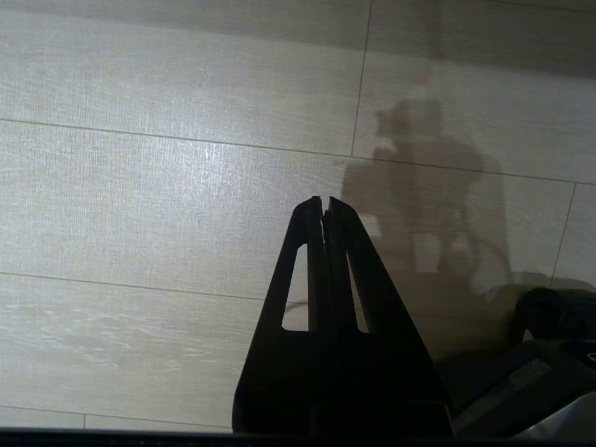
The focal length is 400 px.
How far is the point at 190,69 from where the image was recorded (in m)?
0.472

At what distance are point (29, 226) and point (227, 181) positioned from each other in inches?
10.26

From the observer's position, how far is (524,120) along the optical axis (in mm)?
495

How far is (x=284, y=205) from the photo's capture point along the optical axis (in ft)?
1.658

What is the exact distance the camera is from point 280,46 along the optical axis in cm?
47.1

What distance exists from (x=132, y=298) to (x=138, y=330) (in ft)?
0.151

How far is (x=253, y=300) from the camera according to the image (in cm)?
52.7

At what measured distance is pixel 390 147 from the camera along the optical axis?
497 mm

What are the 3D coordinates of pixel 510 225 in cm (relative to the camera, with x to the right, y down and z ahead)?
(27.1, 0.2, 52.0)

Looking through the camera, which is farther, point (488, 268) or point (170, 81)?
point (488, 268)

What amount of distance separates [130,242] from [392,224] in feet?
1.095

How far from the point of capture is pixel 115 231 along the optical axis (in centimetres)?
50.5

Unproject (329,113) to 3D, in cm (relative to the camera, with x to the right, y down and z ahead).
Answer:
(3.8, -13.2, 48.7)

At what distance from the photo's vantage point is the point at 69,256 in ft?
1.674

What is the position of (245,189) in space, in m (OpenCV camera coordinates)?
(-0.065, -0.043, 0.500)

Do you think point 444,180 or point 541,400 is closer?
point 541,400

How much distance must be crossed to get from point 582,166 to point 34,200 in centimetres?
68.5

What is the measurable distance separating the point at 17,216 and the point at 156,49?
274 millimetres

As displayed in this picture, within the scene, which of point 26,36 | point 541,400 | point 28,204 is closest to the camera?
point 541,400

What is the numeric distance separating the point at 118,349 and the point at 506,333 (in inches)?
20.68

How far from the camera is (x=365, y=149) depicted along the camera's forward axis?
19.56 inches

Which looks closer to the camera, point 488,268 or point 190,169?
point 190,169

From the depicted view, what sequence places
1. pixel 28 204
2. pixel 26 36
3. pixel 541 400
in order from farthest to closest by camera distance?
pixel 28 204
pixel 26 36
pixel 541 400
